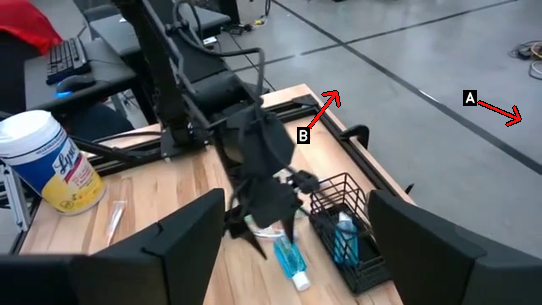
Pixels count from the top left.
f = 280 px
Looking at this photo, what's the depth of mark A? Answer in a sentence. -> Mark A lies at roughly 1.98m from the camera.
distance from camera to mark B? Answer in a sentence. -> The z-distance from the camera to mark B is 2.49m.
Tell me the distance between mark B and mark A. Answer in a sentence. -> In the real scene, mark B and mark A are separated by 1.35m, point to point.
